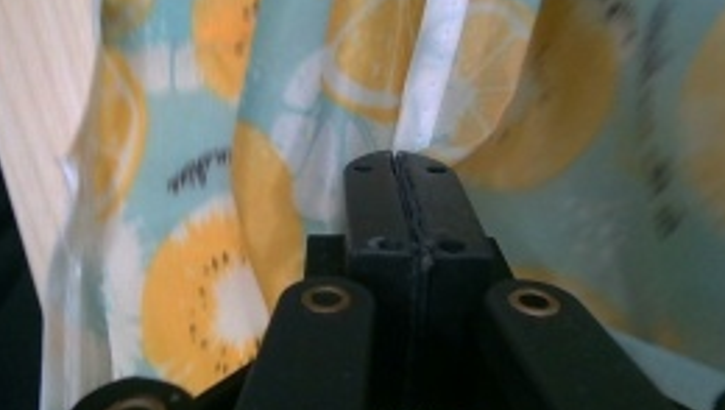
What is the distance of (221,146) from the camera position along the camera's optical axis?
13.8cm

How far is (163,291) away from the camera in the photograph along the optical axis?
133 mm

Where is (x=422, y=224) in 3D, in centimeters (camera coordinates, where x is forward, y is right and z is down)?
(8.3, 0.8, 0.2)

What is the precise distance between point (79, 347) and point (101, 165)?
4.1 centimetres

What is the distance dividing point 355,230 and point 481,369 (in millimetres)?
23

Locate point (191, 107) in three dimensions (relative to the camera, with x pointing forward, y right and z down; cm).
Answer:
(14.1, -4.1, -2.3)

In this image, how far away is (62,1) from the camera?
15.2cm

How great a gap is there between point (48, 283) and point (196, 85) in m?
0.057

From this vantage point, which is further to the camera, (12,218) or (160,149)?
(12,218)

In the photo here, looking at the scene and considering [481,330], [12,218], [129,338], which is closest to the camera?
[481,330]

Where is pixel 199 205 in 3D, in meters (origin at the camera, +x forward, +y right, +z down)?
(0.136, -0.037, 0.000)

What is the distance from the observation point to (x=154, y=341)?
0.432 feet

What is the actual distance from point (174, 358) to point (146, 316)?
11mm

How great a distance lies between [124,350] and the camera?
5.19 inches

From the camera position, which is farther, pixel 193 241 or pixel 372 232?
pixel 193 241

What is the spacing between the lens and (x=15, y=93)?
148 millimetres

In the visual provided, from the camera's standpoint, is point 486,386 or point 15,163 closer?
point 486,386

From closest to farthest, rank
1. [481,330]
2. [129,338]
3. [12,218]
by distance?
[481,330] → [129,338] → [12,218]

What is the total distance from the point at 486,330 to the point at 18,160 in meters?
0.126

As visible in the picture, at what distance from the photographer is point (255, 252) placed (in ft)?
0.382

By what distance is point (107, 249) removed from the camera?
0.137 m

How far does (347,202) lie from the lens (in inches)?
3.48
